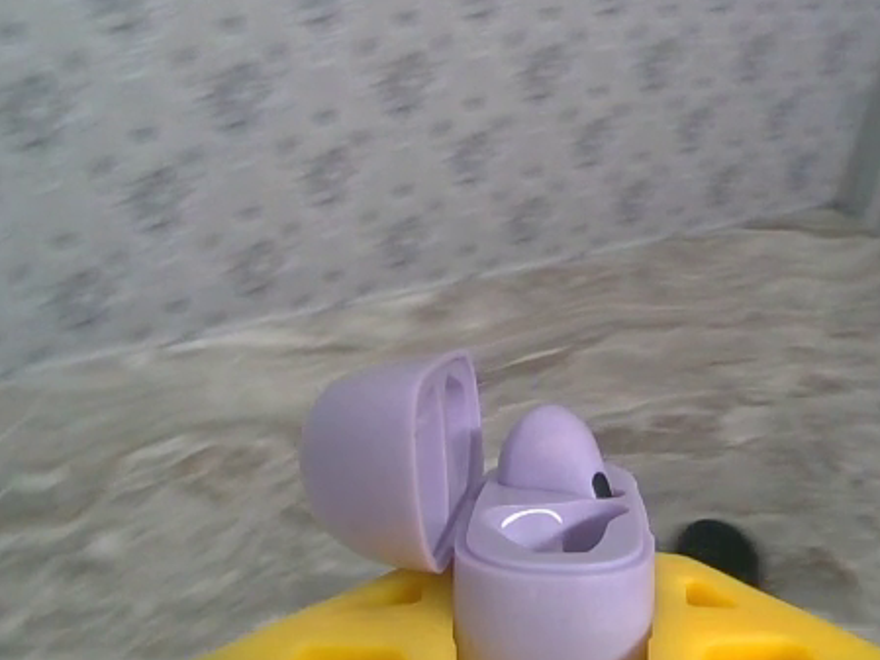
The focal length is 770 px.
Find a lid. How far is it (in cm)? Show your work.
Location: (392, 463)
Opposite edges: (384, 366), (399, 567)
Size in pixels = sqrt((399 - 384)^2 + (567 - 366)^2) = 202 px
Real size ≈ 2.0 cm
Depth = focal length * real size / size in pixels = 770 * 2.0 / 202 = 7.6 cm
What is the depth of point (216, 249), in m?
0.545
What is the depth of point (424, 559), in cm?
7.5
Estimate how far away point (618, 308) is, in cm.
63.9
